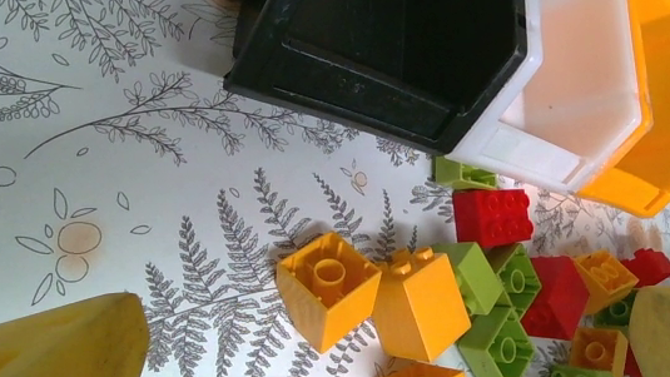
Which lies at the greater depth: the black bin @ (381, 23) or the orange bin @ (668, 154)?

The orange bin.

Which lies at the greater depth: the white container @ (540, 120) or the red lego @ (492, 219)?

The white container.

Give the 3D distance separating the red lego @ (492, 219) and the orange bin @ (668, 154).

20.1 cm.

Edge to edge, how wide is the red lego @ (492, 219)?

3.1 cm.

